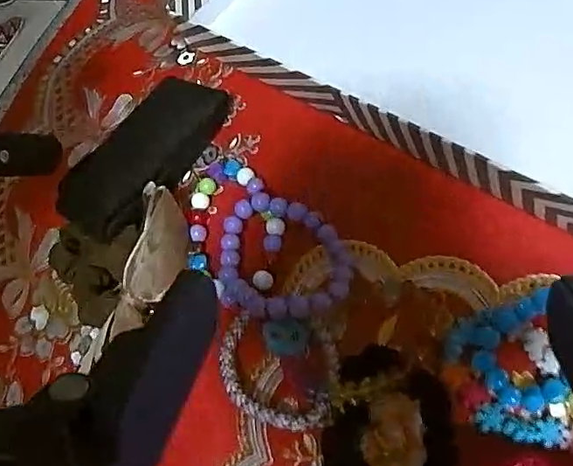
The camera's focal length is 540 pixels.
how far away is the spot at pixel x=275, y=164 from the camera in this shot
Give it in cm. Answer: 28.4 cm.
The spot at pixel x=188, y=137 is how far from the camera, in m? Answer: 0.290 m.
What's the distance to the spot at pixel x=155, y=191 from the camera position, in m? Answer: 0.259 m.
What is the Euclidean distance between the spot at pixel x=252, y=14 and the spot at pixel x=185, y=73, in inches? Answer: 2.4 in.
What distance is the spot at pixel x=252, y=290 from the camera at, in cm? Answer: 24.3 cm.
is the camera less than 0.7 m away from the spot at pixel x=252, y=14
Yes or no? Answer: Yes.
